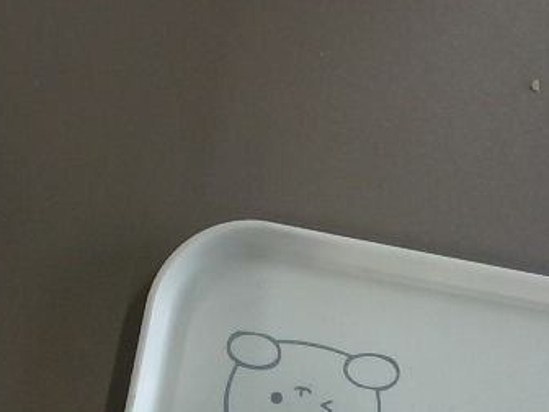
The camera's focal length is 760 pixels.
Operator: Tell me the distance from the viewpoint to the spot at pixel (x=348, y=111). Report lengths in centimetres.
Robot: Somewhere near 28.4 centimetres.
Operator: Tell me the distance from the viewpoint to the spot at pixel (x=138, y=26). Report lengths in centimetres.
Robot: Somewhere near 27.7 centimetres.
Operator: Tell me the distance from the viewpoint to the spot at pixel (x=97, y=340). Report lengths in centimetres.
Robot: Somewhere near 24.9 centimetres.
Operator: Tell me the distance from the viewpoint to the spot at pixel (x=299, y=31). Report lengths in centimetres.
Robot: Somewhere near 28.8 centimetres.
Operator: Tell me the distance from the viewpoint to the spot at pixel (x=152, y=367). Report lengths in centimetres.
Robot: Somewhere near 24.6 centimetres.
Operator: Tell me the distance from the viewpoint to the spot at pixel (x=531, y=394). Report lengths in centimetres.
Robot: Somewhere near 27.0 centimetres.
